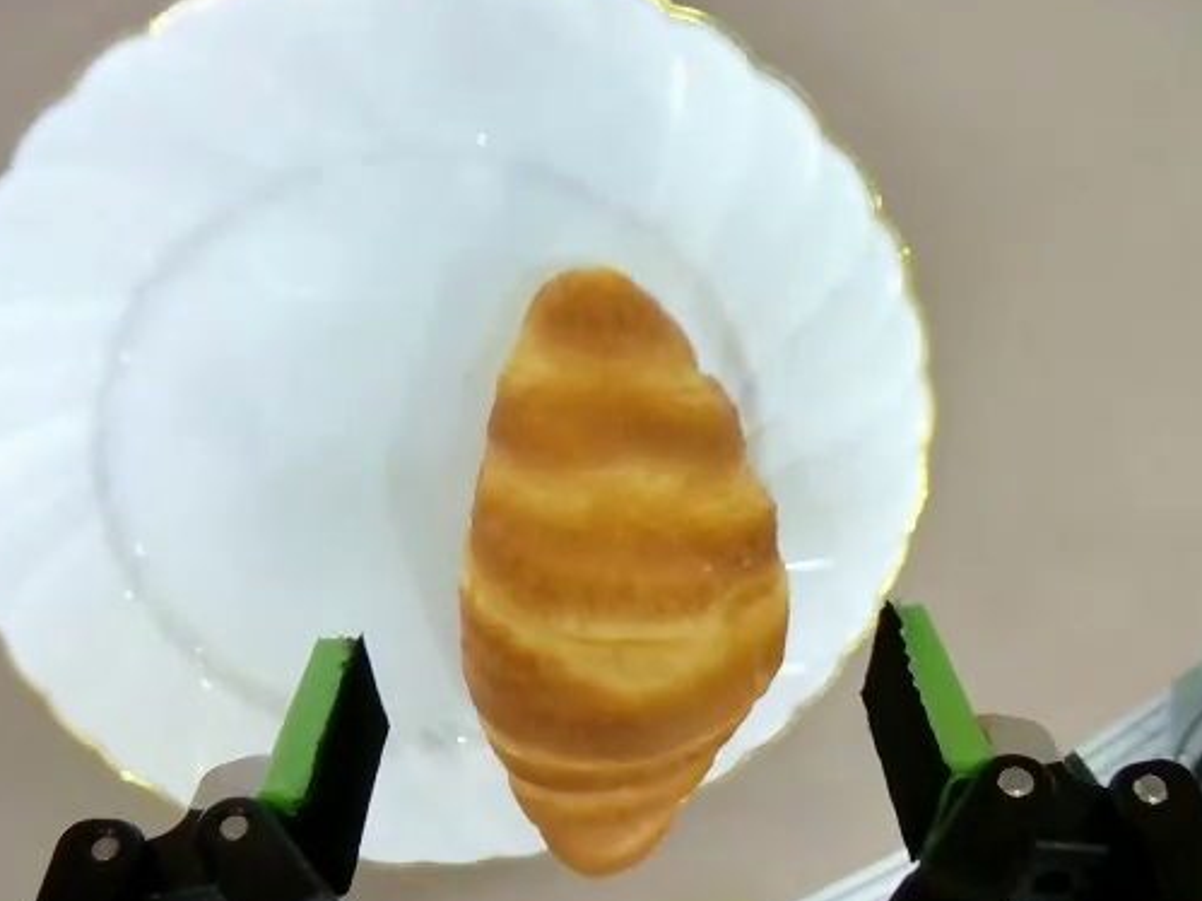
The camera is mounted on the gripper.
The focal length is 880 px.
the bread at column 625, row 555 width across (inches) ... 2.5
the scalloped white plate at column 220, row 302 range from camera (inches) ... 6.4
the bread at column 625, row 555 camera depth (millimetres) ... 155
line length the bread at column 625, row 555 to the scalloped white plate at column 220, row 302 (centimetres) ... 9.2
